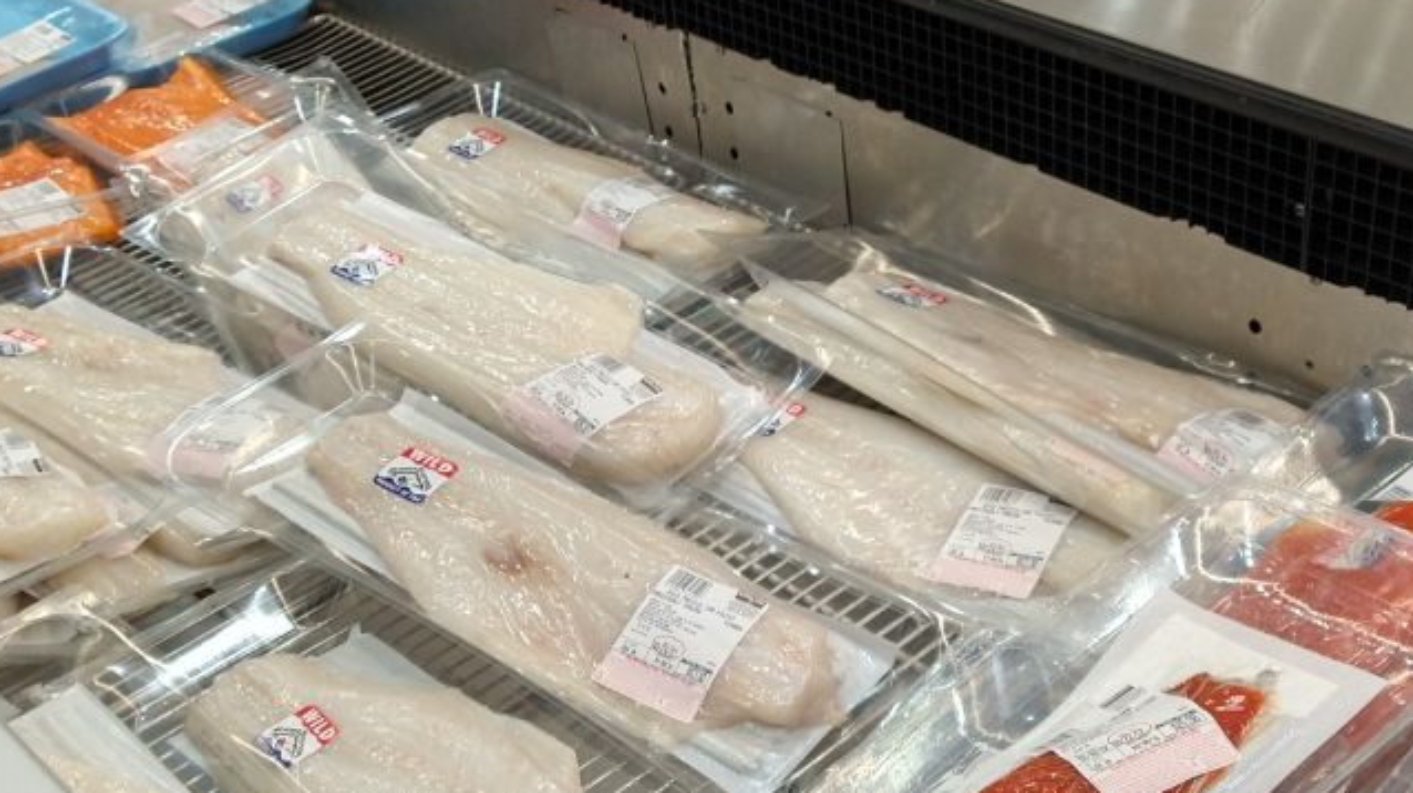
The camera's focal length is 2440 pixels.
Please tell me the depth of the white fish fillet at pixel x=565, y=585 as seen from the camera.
122.0 cm.
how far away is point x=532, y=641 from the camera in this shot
120.5 cm.
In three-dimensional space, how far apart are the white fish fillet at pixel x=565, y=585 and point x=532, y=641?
3.3 cm.
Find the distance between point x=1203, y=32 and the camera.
116.7 cm.
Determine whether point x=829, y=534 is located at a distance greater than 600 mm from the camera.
Yes.
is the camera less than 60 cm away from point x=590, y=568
No.
